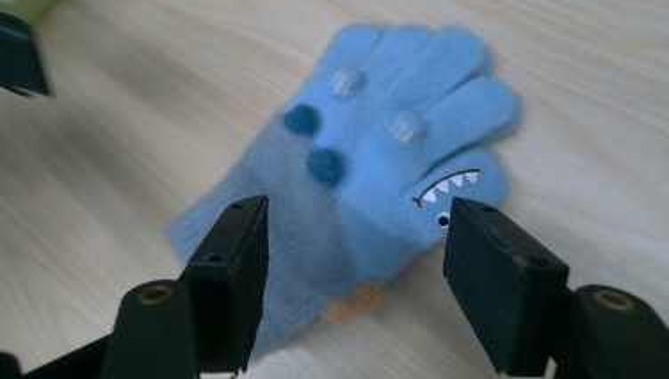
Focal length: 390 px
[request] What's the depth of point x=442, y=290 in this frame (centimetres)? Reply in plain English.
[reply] The depth is 13.7 cm.
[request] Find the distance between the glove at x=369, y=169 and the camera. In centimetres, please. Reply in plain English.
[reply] That's 14.1 cm.
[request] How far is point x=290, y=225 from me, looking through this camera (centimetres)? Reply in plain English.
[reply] Point x=290, y=225 sits about 13.8 cm away.
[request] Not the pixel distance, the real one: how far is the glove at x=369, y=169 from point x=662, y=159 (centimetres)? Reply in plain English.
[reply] Around 9.7 cm, point to point.
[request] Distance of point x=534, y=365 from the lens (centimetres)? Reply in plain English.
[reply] Close to 7.2 cm.
